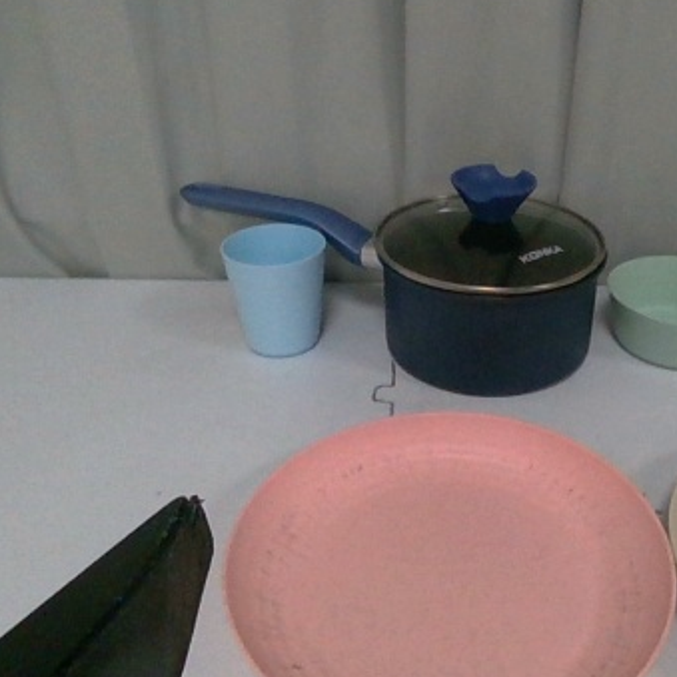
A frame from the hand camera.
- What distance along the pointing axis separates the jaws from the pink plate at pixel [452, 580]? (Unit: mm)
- roughly 228 millimetres
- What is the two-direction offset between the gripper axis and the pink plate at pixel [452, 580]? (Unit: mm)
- 4 millimetres to the left; 257 millimetres down
